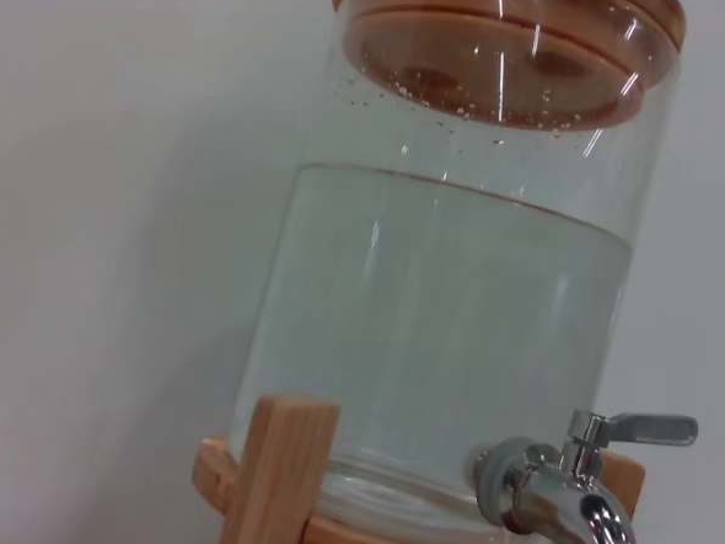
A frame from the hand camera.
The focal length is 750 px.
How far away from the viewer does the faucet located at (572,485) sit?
Approximately 249 mm

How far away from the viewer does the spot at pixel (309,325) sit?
Approximately 288 mm

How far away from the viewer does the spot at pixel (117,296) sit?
Approximately 414 mm

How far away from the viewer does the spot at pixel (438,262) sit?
Approximately 270 mm

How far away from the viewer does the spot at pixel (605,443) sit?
Approximately 249 mm

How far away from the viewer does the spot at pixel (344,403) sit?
Approximately 279 mm

